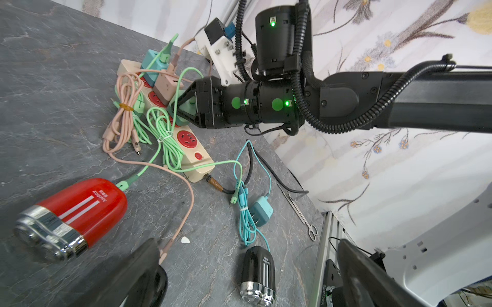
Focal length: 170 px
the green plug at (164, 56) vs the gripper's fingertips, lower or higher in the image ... higher
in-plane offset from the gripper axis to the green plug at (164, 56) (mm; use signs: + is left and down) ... [+143, -91]
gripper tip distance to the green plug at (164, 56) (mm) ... 314
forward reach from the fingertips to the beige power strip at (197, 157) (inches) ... 7.9
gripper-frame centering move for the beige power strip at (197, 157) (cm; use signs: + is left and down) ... [+9.1, +5.6]
